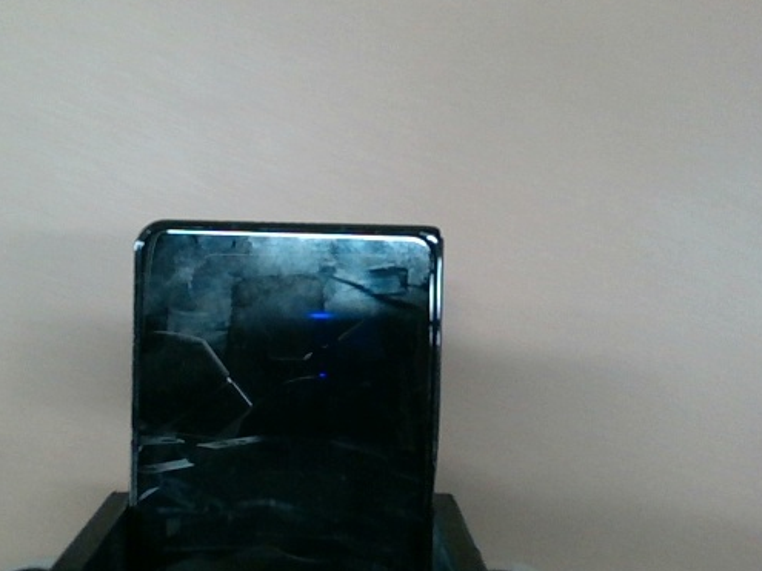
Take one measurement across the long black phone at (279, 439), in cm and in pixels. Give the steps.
Actual size ≈ 6.7 cm
Opposite edges: (133, 437), (436, 443)
Apparent size = √((436 - 133)² + (443 - 437)²) = 303 px
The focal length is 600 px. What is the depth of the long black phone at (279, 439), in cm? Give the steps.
Distance = focal length · actual size / apparent size = 600 · 6.7 / 303 = 13.3 cm
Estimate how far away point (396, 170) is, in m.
0.21
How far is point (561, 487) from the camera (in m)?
0.22
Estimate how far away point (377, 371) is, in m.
0.13
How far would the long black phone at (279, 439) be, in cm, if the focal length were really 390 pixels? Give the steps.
Distance = focal length · actual size / apparent size = 390 · 6.7 / 303 = 8.6 cm
